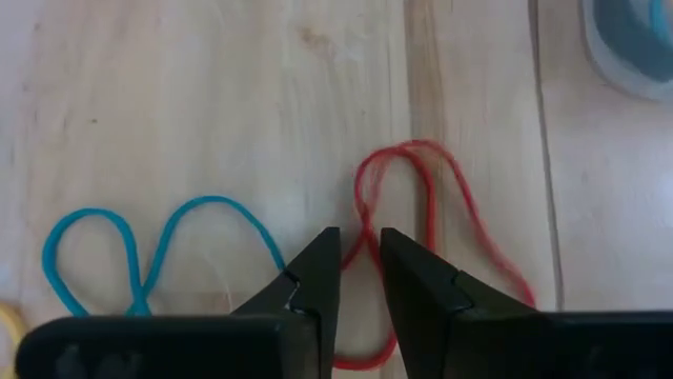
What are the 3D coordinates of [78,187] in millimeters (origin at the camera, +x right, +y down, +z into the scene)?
(-88, 0, 116)

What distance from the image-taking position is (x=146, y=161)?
0.117 meters

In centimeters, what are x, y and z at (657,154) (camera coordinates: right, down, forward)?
(10.7, -1.1, 11.2)

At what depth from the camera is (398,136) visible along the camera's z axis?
0.115 m

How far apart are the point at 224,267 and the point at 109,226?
42 mm

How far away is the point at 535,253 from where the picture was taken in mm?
110

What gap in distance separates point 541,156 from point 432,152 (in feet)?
0.118

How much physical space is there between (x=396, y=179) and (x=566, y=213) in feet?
0.184

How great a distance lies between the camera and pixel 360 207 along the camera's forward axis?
0.113m

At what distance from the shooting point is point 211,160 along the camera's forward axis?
116mm

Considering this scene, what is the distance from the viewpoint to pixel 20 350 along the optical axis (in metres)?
0.034

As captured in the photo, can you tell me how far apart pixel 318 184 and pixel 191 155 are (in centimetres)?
4.4

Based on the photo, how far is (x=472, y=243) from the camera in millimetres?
110

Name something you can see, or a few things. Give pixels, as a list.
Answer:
- blue band (134, 263)
- red band (430, 211)

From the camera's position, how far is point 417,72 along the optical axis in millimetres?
118
